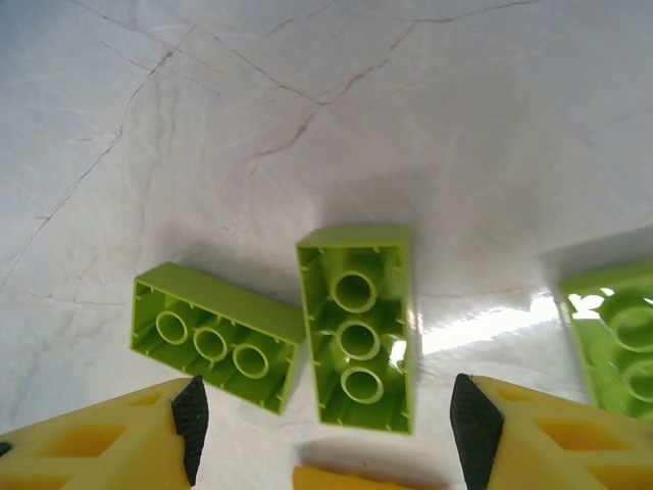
The spot at 566,106 sits 0.107 m from the camera.
From the lens, the spot at 44,155 is about 0.166 m away.
Between the spot at 264,301 and the spot at 287,458, the nearer to the camera turns out to be the spot at 264,301.
The straight-line distance between the spot at 566,106 and the spot at 80,417 is 0.133 m.
